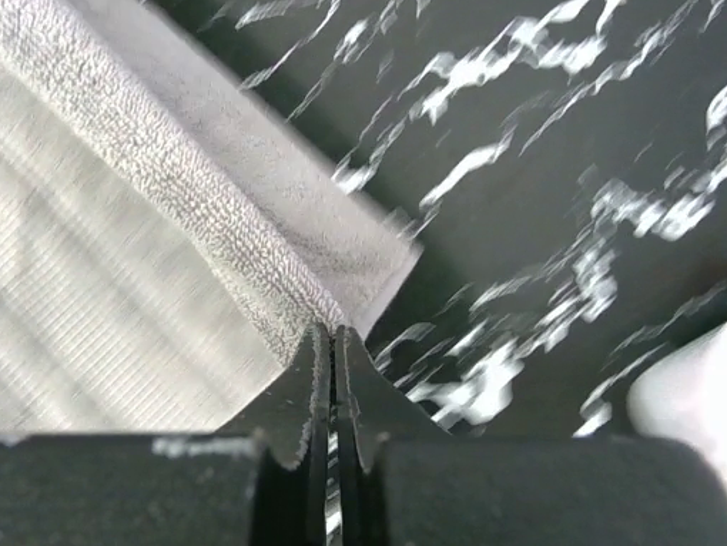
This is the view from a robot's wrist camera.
<question>Which sits in front relative to the camera, the cloth located at column 50, row 203 or the point at column 666, row 196?</question>
<answer>the cloth located at column 50, row 203</answer>
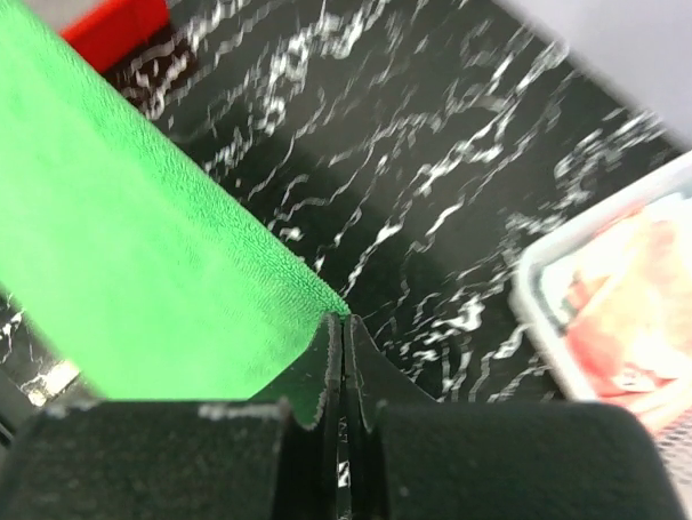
<question>Which sits in front relative to the camera, the point at column 256, row 121 or the point at column 179, row 327?</question>
<answer>the point at column 179, row 327</answer>
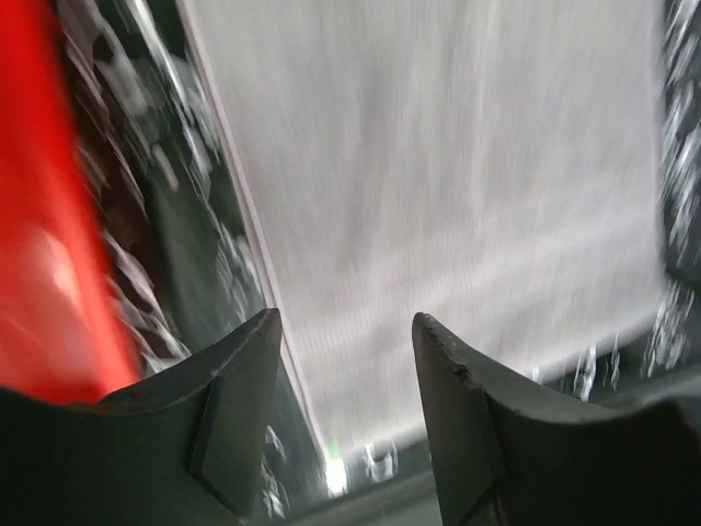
<question>Which sits in front relative to the camera, the point at column 227, row 178 or the point at column 622, row 390?</question>
<answer>the point at column 227, row 178</answer>
